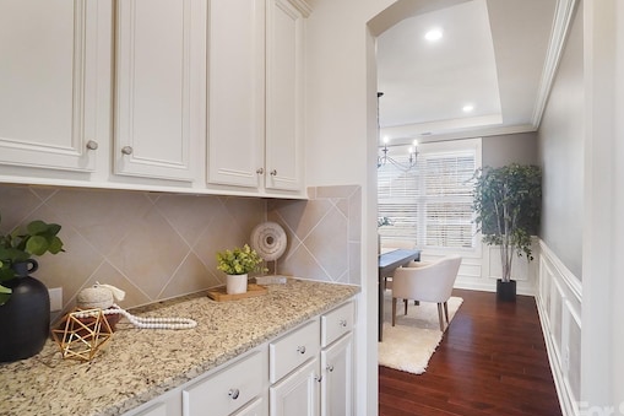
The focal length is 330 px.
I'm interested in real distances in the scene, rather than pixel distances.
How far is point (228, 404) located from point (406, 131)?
17.7 ft

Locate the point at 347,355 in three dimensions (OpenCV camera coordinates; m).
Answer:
(0.18, 0.74, 1.65)

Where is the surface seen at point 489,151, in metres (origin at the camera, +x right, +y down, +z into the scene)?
(2.84, -0.90, 5.34)

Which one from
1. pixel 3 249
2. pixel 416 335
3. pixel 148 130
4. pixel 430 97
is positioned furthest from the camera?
pixel 430 97

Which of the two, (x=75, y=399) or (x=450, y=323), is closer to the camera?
(x=75, y=399)

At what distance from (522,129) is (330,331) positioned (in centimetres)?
502

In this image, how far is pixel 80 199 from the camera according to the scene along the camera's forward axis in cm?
123

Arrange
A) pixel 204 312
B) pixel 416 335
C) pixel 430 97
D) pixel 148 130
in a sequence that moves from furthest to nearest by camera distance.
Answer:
pixel 430 97 → pixel 416 335 → pixel 204 312 → pixel 148 130

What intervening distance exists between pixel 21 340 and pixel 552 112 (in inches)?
164

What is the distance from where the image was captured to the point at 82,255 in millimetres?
1226

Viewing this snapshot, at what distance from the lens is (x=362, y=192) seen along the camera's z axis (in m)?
1.74

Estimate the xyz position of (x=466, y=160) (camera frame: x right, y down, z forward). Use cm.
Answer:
(256, -79, 555)

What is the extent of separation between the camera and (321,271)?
6.06ft

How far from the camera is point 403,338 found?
3.27 metres

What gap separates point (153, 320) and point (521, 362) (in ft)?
9.79

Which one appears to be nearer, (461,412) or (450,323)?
(461,412)

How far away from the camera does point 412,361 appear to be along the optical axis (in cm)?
277

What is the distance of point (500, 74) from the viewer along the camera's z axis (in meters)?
3.29

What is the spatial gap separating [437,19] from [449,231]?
388 centimetres

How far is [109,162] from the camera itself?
1.02 m

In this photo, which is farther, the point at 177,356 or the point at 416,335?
the point at 416,335

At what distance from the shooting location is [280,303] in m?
1.45

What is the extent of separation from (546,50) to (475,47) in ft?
1.78
